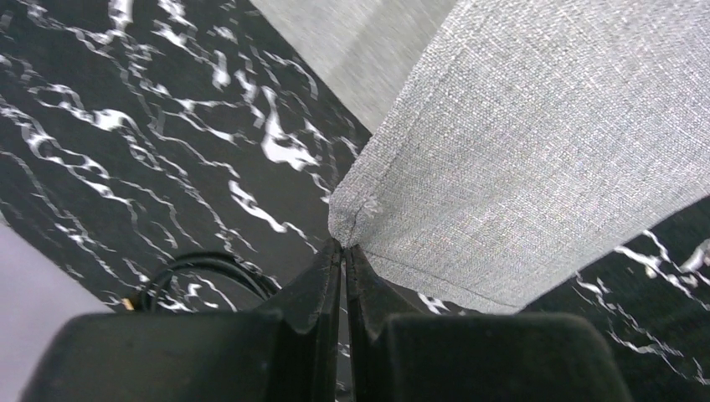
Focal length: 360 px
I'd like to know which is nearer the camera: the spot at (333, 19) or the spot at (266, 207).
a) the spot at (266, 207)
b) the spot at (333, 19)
b

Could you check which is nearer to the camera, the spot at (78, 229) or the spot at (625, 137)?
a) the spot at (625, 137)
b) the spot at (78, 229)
a

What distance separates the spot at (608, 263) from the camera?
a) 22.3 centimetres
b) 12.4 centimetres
a

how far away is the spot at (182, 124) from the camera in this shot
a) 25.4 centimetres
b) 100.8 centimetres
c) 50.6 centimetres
a

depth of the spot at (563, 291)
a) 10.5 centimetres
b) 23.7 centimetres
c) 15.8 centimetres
b

